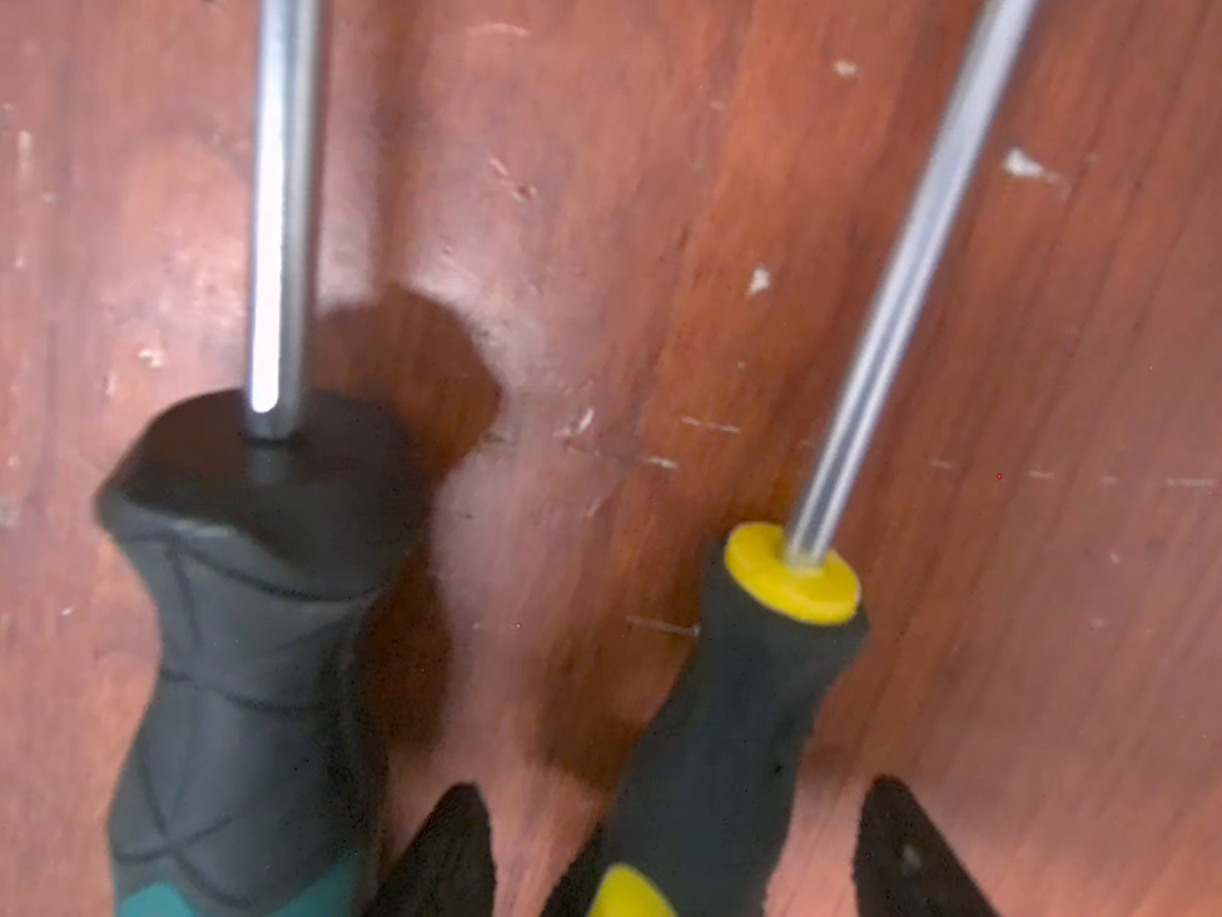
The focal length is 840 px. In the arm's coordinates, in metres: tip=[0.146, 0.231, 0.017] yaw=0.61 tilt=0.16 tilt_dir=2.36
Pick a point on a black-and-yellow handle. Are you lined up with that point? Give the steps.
Black-and-yellow handle: at (770, 657)
Where the gripper would land: (695, 838)
Gap right in the picture ≈ 0.008 m
Gap up in the picture ≈ 0.025 m
Picture right, in the arm's axes = (cos(yaw), sin(yaw)) = (cos(0.61), sin(0.61)) = (0.820, 0.573)
Picture up, in the arm's axes = (-sin(yaw), cos(yaw)) = (-0.573, 0.820)
Move = gap right * picture right + gap up * picture up = 0.008 * (0.820, 0.573) + 0.025 * (-0.573, 0.820) = (-0.008, 0.025) m
New position = tip + move = (0.146, 0.231) + (-0.008, 0.025) = (0.138, 0.256) m
Distance to move = sqrt((-0.008)^2 + 0.025^2) = 0.026 m
Lined up (within 0.02 m)? 0.026 >= 0.02, so no
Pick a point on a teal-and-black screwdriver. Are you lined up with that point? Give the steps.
Teal-and-black screwdriver: at (248, 657)
Where the gripper would land: (695, 838)
Gap right in the picture ≈ -0.040 m
Gap up in the picture ≈ 0.030 m
Picture right, in the arm's axes = (cos(yaw), sin(yaw)) = (cos(0.61), sin(0.61)) = (0.820, 0.573)
Picture up, in the arm's axes = (-sin(yaw), cos(yaw)) = (-0.573, 0.820)
Move = gap right * picture right + gap up * picture up = -0.040 * (0.820, 0.573) + 0.030 * (-0.573, 0.820) = (-0.050, 0.002) m
New position = tip + move = (0.146, 0.231) + (-0.050, 0.002) = (0.096, 0.233) m
Distance to move = sqrt((-0.050)^2 + 0.002^2) = 0.050 m
Lined up (within 0.02 m)? 0.050 >= 0.02, so no
